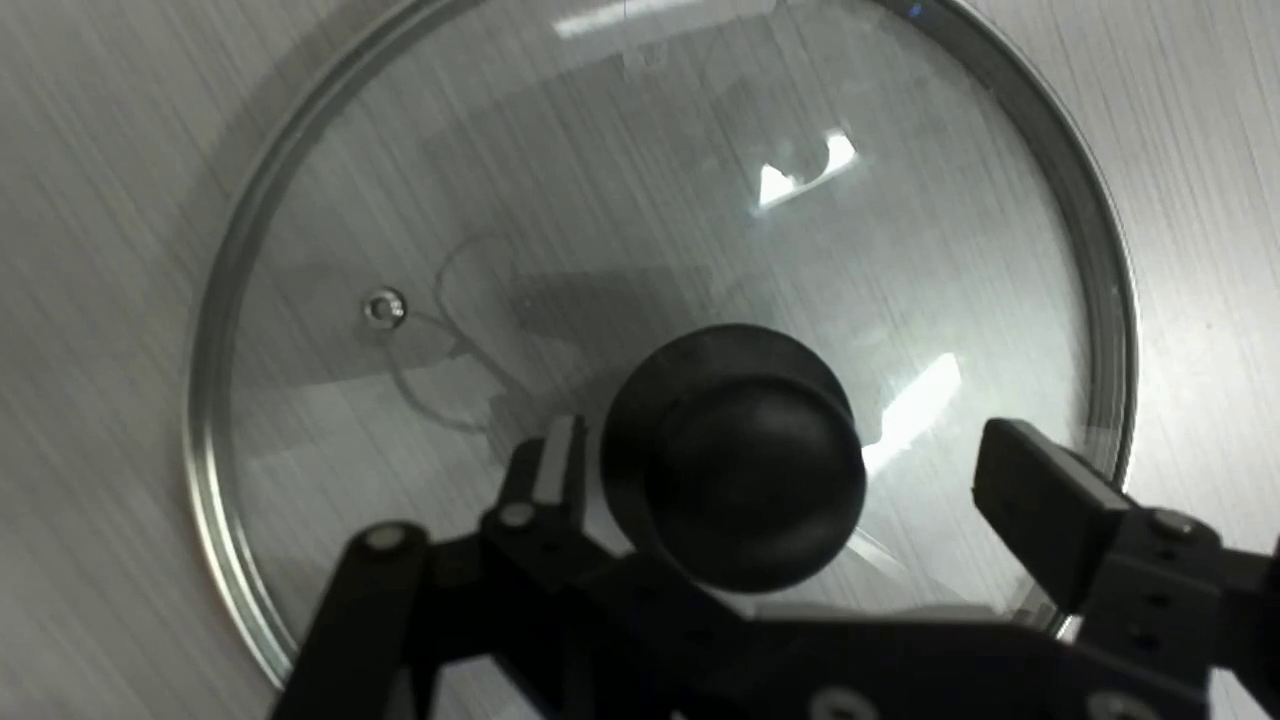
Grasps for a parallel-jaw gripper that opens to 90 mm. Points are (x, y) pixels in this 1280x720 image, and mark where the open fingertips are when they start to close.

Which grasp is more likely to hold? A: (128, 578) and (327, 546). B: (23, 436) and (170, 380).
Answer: A

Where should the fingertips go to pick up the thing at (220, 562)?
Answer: [[161, 539], [269, 516]]

